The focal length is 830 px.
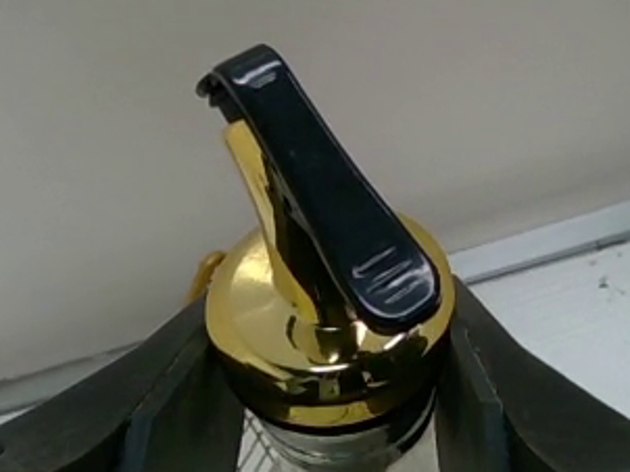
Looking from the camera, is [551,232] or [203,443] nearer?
[203,443]

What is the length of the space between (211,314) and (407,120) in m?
0.297

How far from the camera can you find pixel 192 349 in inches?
4.31

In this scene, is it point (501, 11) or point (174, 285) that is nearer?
point (501, 11)

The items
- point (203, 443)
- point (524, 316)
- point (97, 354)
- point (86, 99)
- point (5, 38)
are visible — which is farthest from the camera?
point (97, 354)

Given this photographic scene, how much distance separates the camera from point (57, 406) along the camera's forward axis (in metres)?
0.092

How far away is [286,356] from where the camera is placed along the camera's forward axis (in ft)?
0.386

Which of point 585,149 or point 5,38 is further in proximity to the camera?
point 585,149

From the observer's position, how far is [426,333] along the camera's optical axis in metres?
0.117

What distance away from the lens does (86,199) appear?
1.318ft

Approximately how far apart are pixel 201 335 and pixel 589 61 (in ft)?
1.093

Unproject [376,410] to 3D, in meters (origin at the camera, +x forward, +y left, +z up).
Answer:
(0.120, -0.009, -0.025)

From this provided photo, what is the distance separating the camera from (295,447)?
12.9 cm

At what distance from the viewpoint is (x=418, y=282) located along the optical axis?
108mm

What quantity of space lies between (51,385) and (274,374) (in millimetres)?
409

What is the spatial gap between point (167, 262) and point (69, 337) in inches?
3.24

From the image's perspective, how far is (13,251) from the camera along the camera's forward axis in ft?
1.380

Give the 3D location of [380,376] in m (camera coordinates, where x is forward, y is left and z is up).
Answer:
(0.117, -0.009, -0.020)

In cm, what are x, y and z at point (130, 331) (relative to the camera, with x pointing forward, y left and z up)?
(49.2, 10.7, -5.5)

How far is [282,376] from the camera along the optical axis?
11.6 centimetres

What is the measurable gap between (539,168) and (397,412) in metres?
0.353

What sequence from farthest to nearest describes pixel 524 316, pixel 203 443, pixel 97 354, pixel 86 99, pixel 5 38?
pixel 97 354 > pixel 524 316 > pixel 86 99 > pixel 5 38 > pixel 203 443

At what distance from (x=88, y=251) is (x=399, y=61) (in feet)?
0.613
